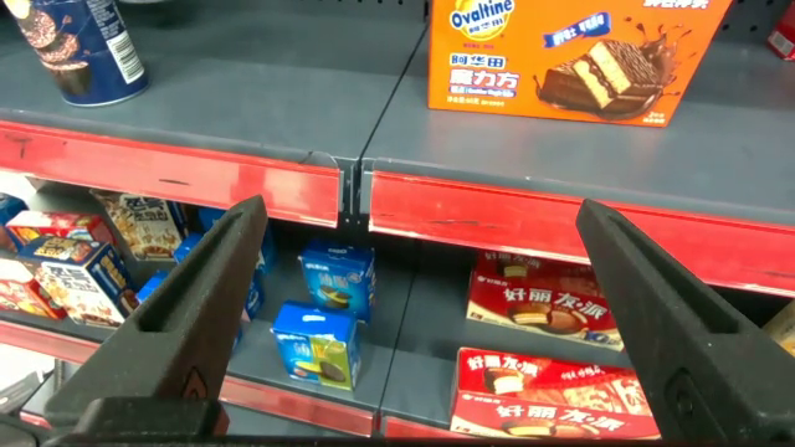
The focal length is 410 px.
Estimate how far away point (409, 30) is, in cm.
46.0
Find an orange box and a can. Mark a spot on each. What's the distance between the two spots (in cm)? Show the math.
Orange box: pixel (564, 60), depth ≈ 28.7 cm
Can: pixel (76, 32), depth ≈ 29.6 cm
Offset in the image plane ≈ 35.6 cm
Depth offset = 29.6 − 28.7 = 0.9 cm
Total distance = √(offset in the image plane² + depth offset²) = √(35.6² + 0.9²) = 35.6 cm
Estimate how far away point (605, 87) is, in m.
0.30
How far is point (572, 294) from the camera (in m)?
0.60
